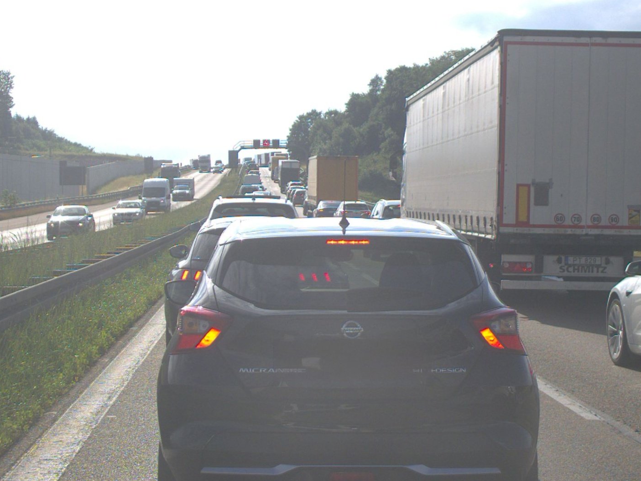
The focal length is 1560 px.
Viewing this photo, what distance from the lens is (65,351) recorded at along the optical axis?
551 inches

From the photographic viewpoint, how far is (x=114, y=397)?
40.9 ft

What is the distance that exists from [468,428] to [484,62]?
15918mm

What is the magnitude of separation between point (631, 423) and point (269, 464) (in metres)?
5.26

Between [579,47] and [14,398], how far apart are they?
13.3 m

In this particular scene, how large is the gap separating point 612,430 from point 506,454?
14.7 ft

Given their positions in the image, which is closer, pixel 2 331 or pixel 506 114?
pixel 2 331

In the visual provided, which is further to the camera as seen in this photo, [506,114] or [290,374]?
[506,114]

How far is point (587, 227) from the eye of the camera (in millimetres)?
22162

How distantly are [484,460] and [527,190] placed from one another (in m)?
15.9

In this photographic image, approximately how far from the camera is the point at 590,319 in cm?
2159

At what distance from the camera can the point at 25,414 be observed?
10765 mm

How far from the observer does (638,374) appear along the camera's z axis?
47.9 ft

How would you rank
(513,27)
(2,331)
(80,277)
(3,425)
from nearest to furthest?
(3,425)
(2,331)
(80,277)
(513,27)

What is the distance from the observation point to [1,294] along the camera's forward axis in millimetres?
13371

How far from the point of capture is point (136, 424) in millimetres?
10943

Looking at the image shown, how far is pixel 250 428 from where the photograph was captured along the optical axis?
22.0ft

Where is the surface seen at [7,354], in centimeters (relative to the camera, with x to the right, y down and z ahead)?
(-217, 78, 1075)

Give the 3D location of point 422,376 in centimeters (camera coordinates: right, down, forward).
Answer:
(44, 58, 676)

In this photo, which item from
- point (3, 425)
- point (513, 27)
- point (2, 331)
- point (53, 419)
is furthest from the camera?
point (513, 27)

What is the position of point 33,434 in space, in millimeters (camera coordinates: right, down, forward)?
(-1897, 1272, 10287)

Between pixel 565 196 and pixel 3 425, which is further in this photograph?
pixel 565 196

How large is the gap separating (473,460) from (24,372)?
222 inches
